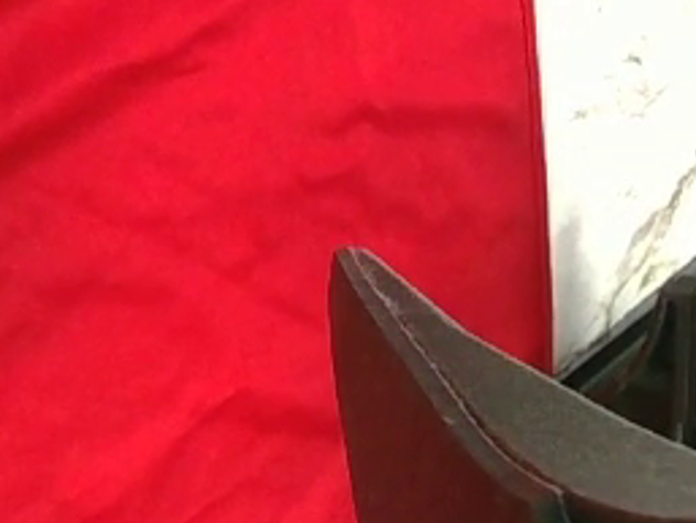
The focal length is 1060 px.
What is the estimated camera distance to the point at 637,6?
470 mm

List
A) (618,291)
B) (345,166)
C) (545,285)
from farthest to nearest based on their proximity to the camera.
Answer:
(618,291) > (545,285) > (345,166)

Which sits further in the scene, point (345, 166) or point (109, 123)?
point (345, 166)

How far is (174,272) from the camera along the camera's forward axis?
32.3cm

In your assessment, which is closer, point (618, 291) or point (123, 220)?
point (123, 220)

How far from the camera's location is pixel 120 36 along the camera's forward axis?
0.286 m

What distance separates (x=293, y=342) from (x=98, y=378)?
7.9cm

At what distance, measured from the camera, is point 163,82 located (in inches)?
11.83

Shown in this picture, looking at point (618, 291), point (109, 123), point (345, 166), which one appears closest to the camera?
point (109, 123)

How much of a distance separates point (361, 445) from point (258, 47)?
21.3cm

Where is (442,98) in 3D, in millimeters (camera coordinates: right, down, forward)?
(34, -60, 393)

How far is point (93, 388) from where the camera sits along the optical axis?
1.024ft

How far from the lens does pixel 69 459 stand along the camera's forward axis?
0.312 meters

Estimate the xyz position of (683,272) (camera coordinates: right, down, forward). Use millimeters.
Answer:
(163, 3, 555)

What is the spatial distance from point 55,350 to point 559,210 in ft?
0.798

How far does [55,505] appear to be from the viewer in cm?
31.3

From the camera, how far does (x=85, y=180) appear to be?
29.0 cm

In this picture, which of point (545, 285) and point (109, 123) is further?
point (545, 285)

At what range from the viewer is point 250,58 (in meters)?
0.322

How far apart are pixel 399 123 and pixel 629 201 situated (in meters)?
0.167

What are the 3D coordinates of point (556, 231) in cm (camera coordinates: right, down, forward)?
(8.6, -1.4, 46.7)

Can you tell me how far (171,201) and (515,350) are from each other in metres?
0.202

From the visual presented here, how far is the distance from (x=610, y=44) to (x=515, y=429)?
40.2 cm
